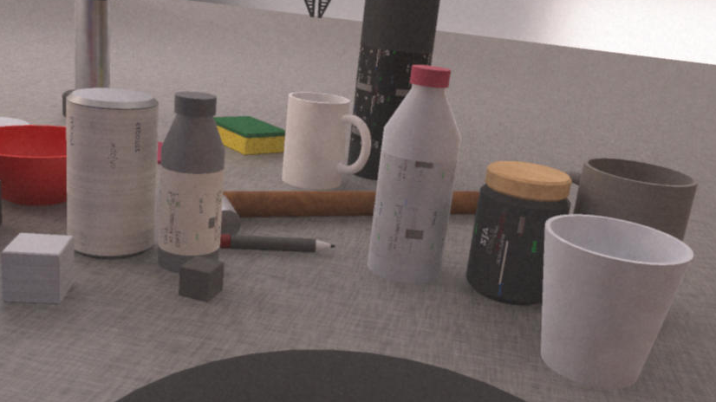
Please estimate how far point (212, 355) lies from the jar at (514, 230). 236 mm
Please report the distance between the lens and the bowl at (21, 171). 591 mm
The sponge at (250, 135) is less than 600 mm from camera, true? no
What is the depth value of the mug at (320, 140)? 770 mm
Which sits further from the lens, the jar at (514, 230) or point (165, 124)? point (165, 124)
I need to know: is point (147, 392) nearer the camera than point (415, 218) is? yes
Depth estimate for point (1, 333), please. 419 mm
